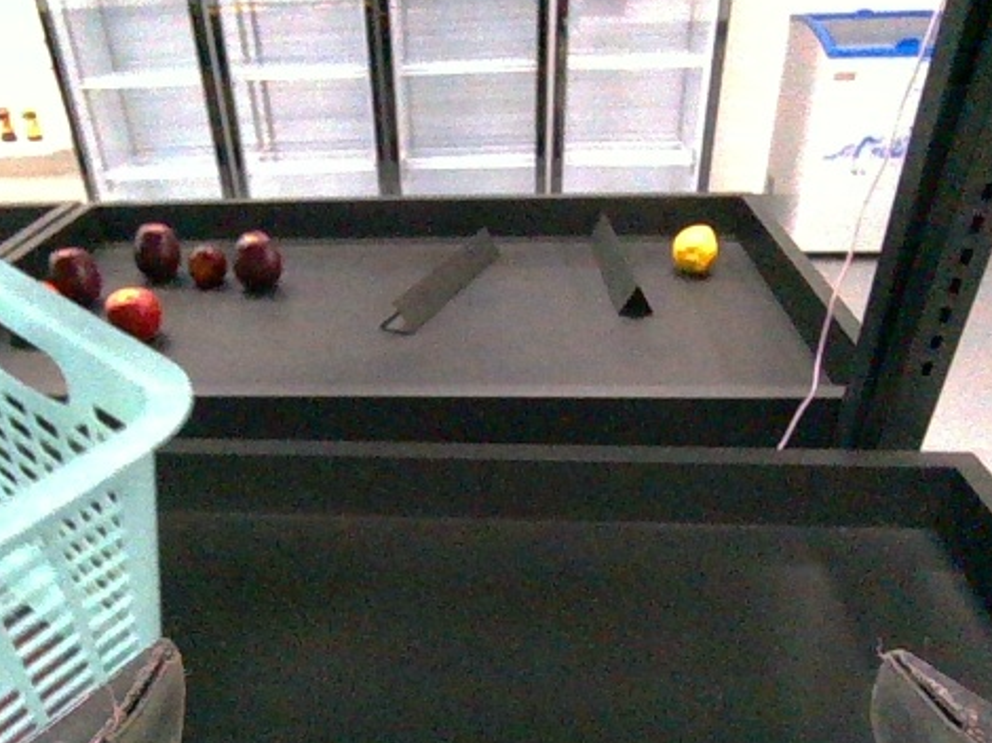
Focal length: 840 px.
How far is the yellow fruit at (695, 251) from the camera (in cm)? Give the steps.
Actual size ≈ 8.1 cm
Opposite edges: (695, 224), (695, 277)
Size in the image = 277 − 224 = 53 px
Distance from the camera = focal length × actual size / size in the image = 840 × 8.1 / 53 = 128.4 cm
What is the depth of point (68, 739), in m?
0.08
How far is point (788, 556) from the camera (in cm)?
75.7
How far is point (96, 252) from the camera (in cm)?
144.7
